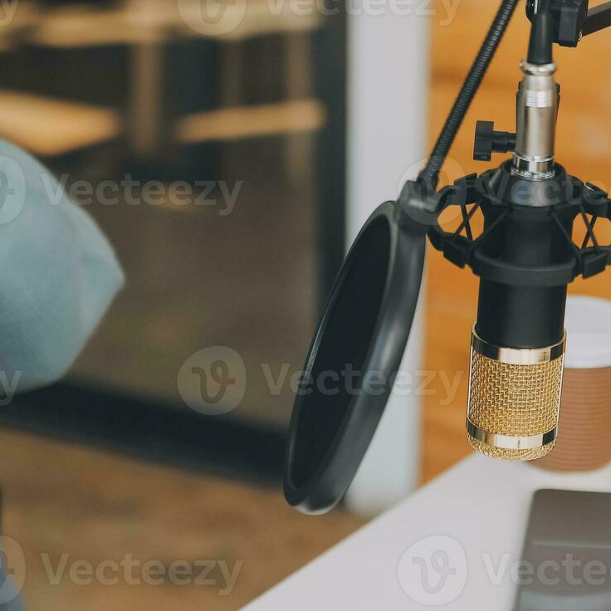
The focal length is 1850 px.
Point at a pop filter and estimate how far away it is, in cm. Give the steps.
Pixel: (354, 358)
Opposite edges: (305, 511), (402, 199)
Size in pixels = √((402 - 305)² + (511 - 199)²) = 327 px
True size ≈ 16.1 cm
Depth = focal length · true size / size in pixels = 1850 · 16.1 / 327 = 91.1 cm
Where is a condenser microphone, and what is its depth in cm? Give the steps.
Pixel: (515, 369)
Opposite edges: (508, 459), (525, 241)
Size in pixels = √((525 - 508)² + (459 - 241)²) = 219 px
True size ≈ 11.5 cm
Depth = focal length · true size / size in pixels = 1850 · 11.5 / 219 = 97.1 cm
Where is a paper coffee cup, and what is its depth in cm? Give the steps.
Pixel: (593, 383)
Opposite edges: (577, 471), (607, 300)
Size in pixels = √((607 - 577)² + (471 - 300)²) = 174 px
True size ≈ 13.0 cm
Depth = focal length · true size / size in pixels = 1850 · 13.0 / 174 = 138.2 cm
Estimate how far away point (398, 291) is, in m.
0.882
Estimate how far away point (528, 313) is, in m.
0.964
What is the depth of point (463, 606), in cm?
121.2
